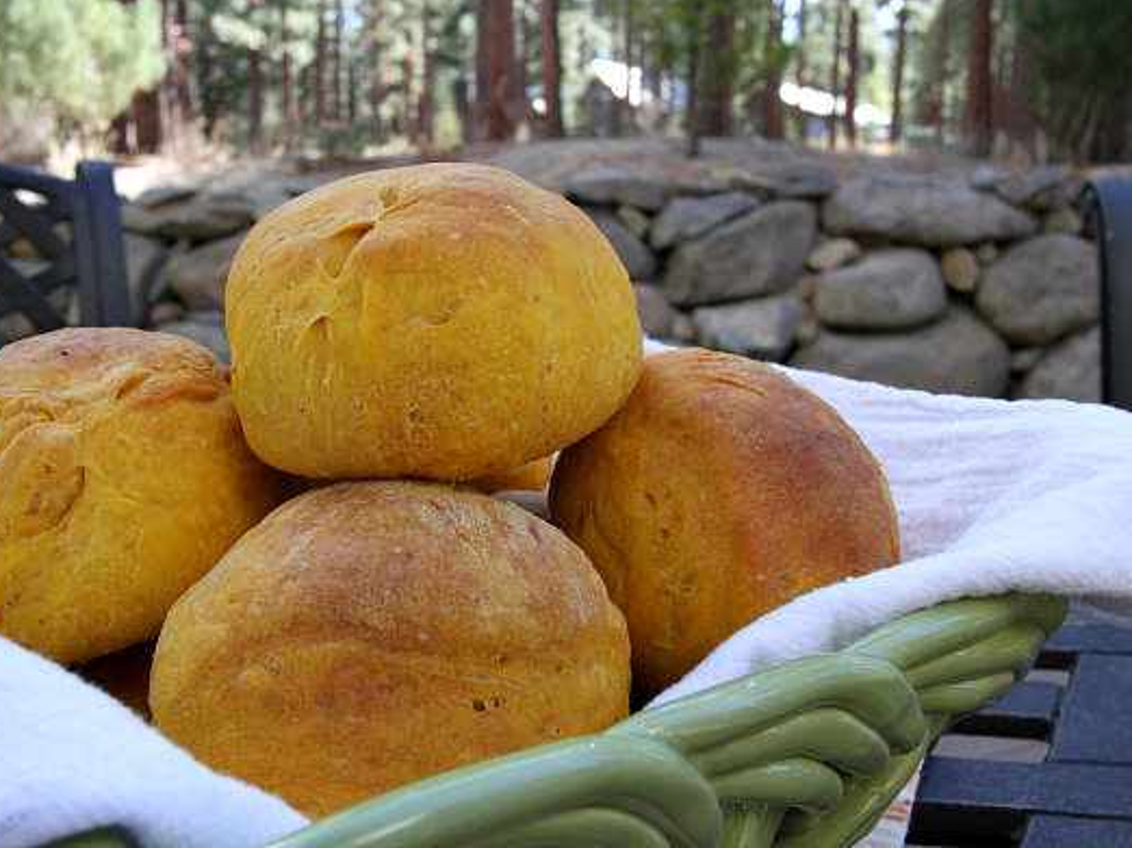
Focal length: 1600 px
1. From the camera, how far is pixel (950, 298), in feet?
About 11.2 ft
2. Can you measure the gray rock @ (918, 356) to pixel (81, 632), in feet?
About 7.6 ft
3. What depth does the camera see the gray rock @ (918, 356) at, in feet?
About 10.8 ft
